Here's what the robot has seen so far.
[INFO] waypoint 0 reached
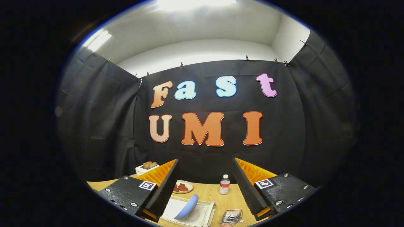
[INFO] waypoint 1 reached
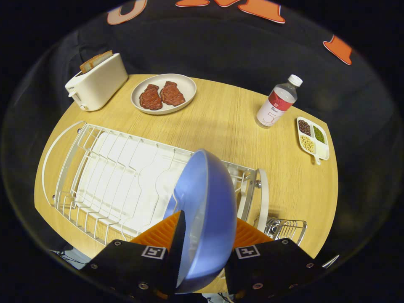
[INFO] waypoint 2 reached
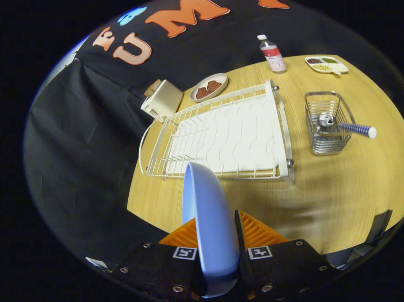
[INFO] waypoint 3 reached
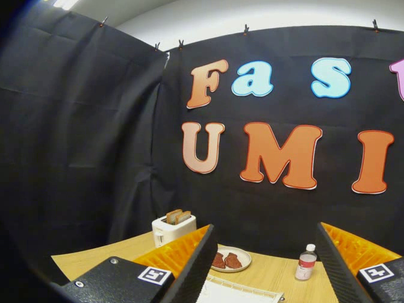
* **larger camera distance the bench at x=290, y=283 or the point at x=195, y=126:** the point at x=195, y=126
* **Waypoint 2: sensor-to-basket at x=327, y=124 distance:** 18 centimeters
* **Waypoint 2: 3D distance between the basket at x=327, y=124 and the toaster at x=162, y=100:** 61 centimeters
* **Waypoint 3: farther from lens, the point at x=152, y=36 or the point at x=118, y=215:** the point at x=152, y=36
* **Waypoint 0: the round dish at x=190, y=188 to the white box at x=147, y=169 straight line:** 33 centimeters
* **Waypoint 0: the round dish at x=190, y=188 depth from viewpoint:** 55 centimeters
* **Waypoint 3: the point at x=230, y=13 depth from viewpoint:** 120 centimeters
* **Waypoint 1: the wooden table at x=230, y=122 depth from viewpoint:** 35 centimeters
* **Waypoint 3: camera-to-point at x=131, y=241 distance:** 79 centimeters
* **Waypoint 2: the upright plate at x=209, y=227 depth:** 8 centimeters
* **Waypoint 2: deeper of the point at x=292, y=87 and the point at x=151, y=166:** the point at x=151, y=166
